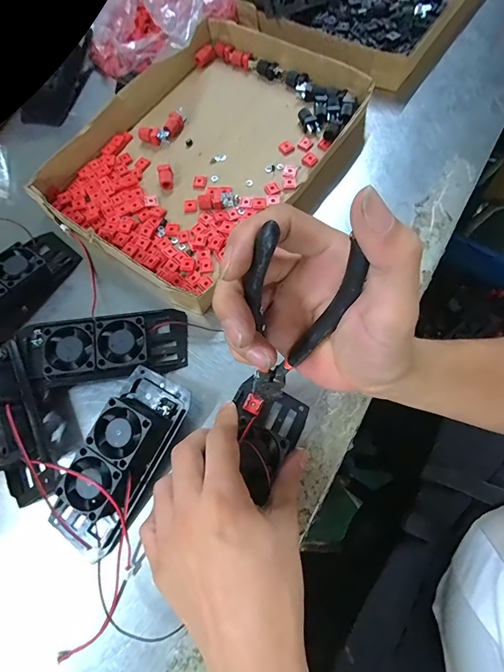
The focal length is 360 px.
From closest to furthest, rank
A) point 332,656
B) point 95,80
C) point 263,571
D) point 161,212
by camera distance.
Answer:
point 263,571
point 161,212
point 332,656
point 95,80

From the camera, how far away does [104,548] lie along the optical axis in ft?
0.852

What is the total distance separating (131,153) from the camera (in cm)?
40.0

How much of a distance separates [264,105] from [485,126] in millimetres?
242

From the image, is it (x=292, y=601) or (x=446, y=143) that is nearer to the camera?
(x=292, y=601)

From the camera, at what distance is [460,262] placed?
911 mm

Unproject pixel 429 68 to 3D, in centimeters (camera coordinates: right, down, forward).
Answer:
(20.6, -31.1, 41.7)

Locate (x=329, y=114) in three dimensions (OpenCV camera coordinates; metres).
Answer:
(0.083, -0.240, 0.387)

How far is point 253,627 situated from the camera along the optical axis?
6.87 inches

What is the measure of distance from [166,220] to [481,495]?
0.493 metres

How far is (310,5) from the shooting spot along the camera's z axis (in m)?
0.437

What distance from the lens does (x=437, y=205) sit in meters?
0.357

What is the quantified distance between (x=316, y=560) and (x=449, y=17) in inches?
26.95

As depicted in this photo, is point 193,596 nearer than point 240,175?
Yes

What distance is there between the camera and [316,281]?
187mm

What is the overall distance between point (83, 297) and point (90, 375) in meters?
0.098

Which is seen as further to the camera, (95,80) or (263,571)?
(95,80)

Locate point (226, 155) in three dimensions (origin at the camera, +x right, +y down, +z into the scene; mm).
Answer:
(-28, -198, 392)

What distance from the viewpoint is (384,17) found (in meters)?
0.439

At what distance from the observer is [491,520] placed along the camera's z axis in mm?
376

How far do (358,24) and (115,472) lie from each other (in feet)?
1.842

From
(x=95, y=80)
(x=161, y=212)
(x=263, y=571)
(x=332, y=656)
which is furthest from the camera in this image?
(x=95, y=80)

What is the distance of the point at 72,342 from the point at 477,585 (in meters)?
0.421
